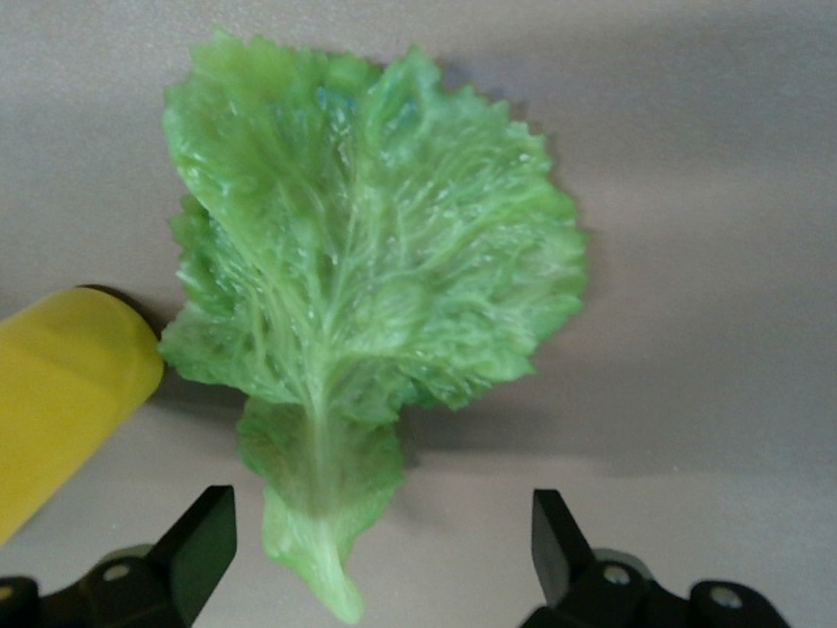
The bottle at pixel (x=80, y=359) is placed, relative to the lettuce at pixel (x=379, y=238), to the left in this shot.
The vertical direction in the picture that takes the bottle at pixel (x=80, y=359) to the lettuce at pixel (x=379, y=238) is up.
